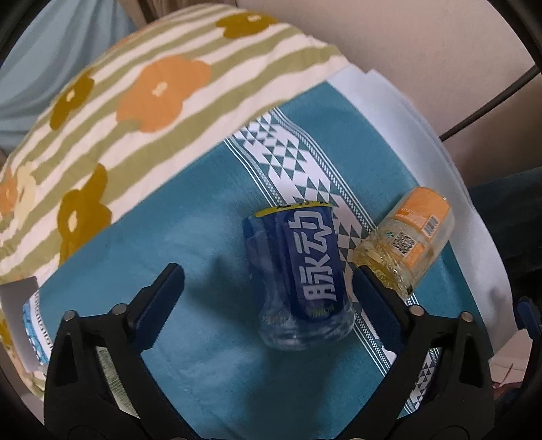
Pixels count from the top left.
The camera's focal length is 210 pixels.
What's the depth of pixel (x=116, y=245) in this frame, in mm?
164 mm
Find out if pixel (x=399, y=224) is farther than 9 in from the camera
no
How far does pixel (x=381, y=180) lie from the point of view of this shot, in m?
0.183 m
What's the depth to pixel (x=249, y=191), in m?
0.180 m
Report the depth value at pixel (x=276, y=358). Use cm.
14.3 cm
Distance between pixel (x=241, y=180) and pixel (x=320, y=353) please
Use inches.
6.7 in
